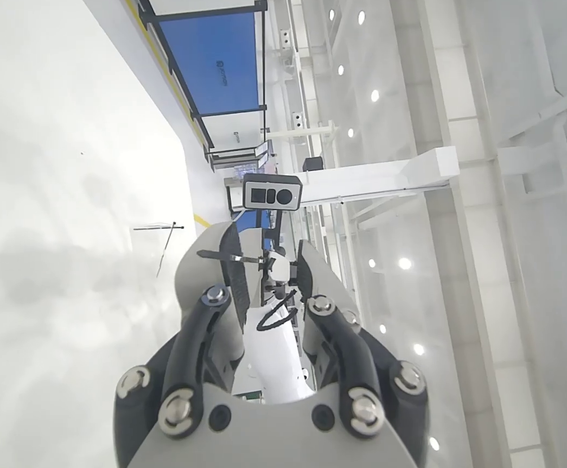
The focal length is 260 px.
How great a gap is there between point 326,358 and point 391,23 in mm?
4506

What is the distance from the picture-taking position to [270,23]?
3974mm

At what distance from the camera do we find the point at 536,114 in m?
2.19

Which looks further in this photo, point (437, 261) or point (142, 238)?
point (437, 261)

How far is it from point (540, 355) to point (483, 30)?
3172mm

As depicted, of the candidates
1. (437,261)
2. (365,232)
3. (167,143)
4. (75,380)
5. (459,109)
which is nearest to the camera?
(75,380)

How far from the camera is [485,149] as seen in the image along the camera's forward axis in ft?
8.62

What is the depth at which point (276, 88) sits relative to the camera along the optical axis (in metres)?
4.22

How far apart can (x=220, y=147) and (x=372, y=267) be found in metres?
3.15

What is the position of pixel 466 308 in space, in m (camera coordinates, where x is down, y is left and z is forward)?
(0.856, -2.117, 2.887)

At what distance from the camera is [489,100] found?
256.0 cm

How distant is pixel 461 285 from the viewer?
293.2 cm

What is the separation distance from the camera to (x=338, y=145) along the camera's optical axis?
4.74m

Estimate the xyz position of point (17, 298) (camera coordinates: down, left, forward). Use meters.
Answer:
(0.049, 0.202, 0.171)

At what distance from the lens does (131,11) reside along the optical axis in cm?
176.0

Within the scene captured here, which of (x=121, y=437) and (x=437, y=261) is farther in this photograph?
(x=437, y=261)

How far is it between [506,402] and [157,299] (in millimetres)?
3289

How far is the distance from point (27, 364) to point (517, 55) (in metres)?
3.56

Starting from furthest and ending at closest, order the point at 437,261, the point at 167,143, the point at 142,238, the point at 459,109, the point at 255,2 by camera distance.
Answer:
the point at 437,261 > the point at 459,109 > the point at 255,2 > the point at 167,143 > the point at 142,238

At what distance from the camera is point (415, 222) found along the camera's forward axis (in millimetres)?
3383

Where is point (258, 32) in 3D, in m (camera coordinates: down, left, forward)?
(-1.682, 0.212, 2.103)

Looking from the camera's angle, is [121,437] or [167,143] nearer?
[121,437]

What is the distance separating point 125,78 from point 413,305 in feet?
12.72
